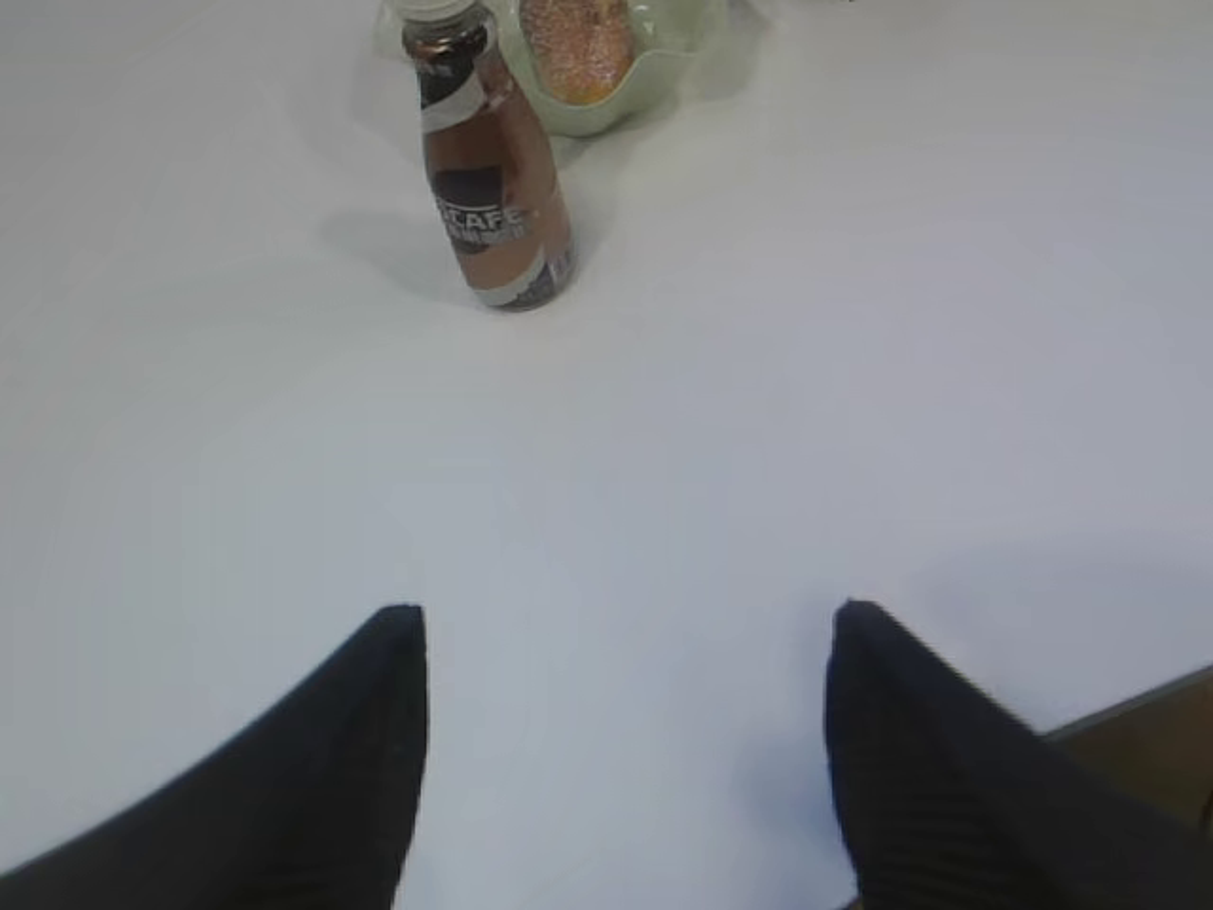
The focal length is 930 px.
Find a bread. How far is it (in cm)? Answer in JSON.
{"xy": [582, 46], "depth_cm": 50.6}
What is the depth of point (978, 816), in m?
0.074
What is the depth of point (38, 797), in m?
0.355
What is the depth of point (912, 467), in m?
0.380
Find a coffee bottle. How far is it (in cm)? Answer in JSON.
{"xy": [489, 165], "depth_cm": 39.7}
